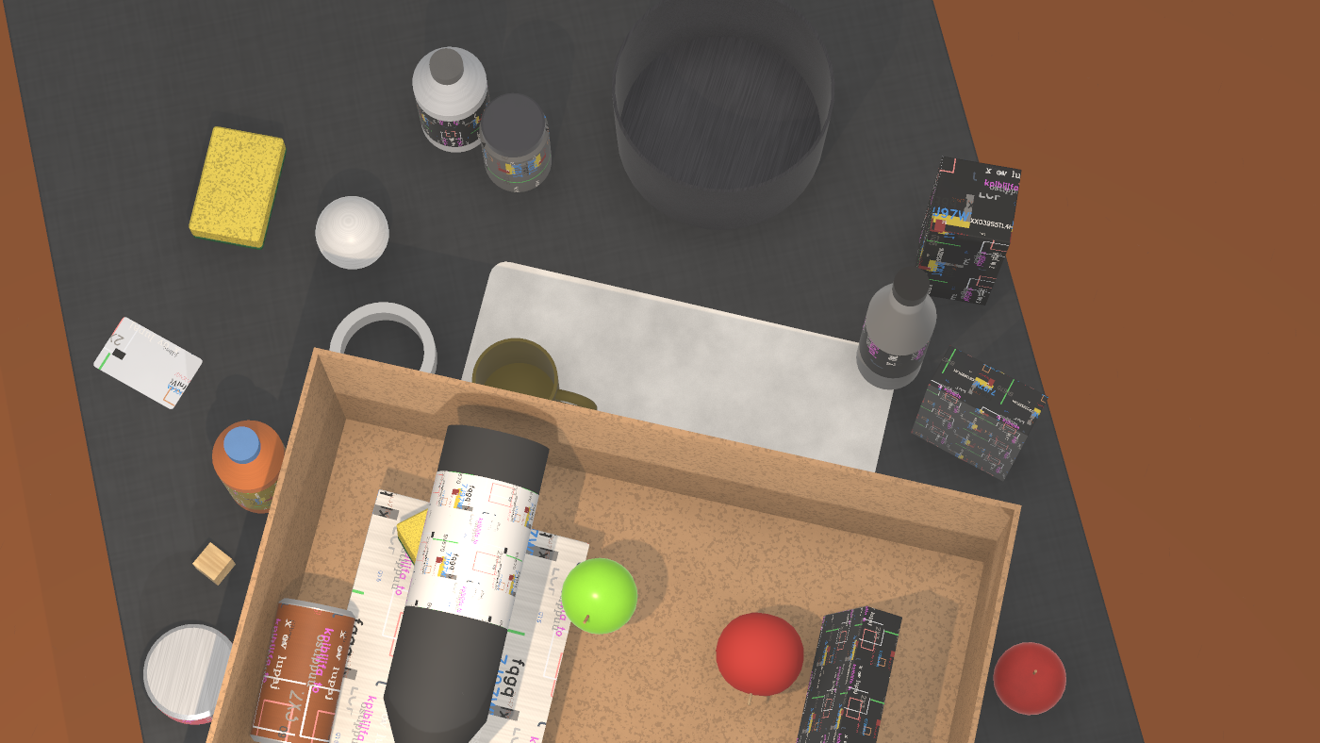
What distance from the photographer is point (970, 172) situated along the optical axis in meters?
2.384

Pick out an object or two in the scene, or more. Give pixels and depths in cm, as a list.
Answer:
- sponge (238, 188): 254.6 cm
- ball (352, 232): 249.7 cm

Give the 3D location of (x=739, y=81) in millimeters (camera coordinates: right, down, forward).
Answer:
(75, -272, 2601)

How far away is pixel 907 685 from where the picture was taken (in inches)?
96.50

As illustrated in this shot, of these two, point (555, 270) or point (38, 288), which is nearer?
point (555, 270)

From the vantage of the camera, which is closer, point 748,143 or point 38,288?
point 748,143

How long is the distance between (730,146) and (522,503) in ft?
1.529

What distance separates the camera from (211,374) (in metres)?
2.528

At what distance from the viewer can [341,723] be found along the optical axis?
236.5cm

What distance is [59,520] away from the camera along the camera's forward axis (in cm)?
332.5

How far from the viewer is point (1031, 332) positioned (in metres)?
3.390

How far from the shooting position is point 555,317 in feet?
8.345

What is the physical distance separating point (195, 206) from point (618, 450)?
473 mm

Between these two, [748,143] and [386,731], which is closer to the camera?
[386,731]

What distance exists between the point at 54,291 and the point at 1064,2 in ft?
4.306

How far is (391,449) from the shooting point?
8.226ft

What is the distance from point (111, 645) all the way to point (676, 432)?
1.229 meters

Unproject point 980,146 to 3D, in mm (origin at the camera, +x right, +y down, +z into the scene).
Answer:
(399, -280, 3454)
